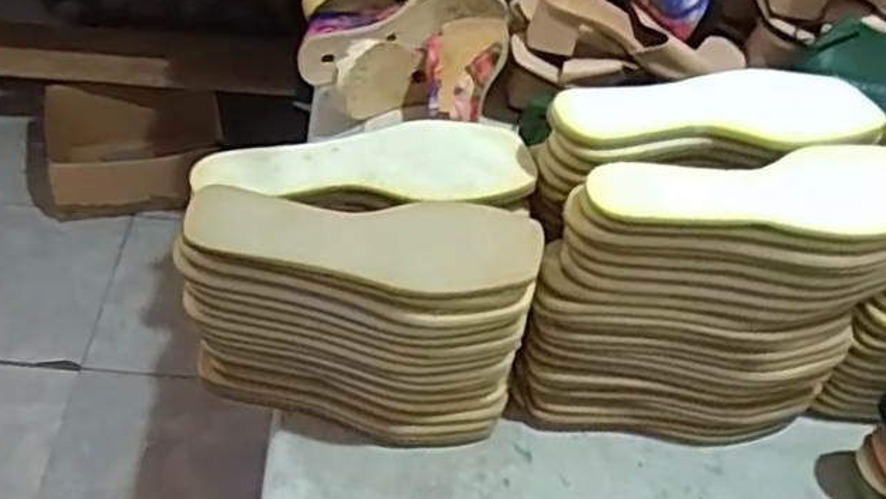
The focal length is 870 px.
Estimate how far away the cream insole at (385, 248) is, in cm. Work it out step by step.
Edges: (181, 230), (541, 257)
Real span ≈ 24.3 cm
Apparent span = √((541 - 181)² + (257 - 230)²) = 361 px
Distance from the camera = focal length × real span / apparent span = 870 × 24.3 / 361 = 58.6 cm
